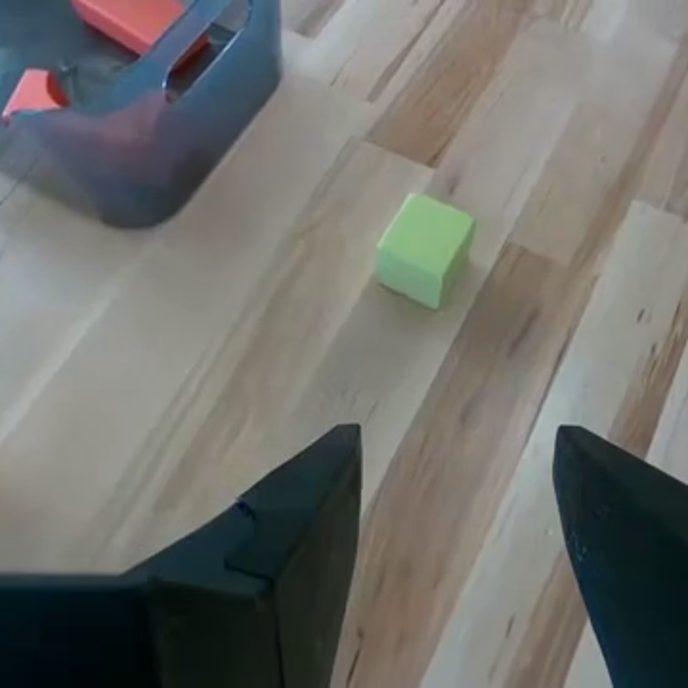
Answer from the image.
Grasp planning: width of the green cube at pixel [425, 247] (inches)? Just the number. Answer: 1.2
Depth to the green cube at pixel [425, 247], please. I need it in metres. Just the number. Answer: 0.237
